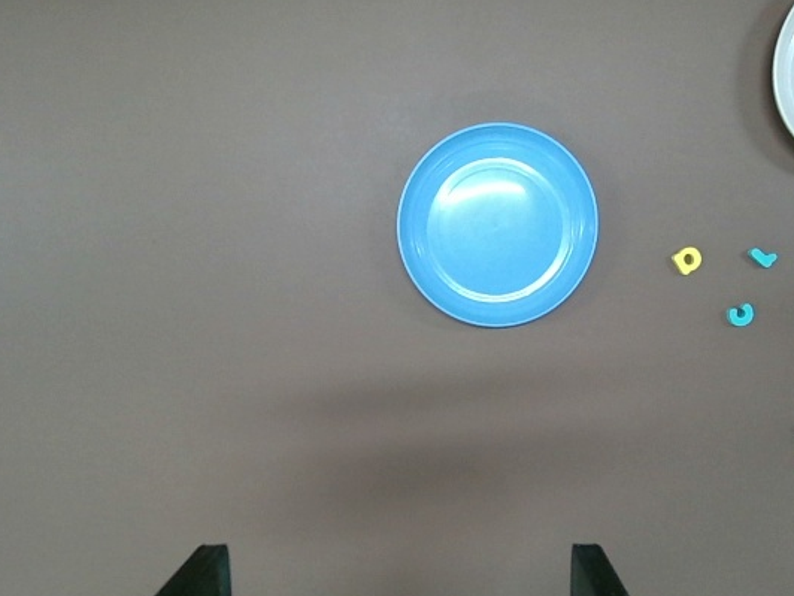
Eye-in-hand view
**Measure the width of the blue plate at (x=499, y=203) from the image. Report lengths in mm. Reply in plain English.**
Best guess: 197mm.

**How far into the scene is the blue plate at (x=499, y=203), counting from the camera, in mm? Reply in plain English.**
It's roughly 579mm from the lens.

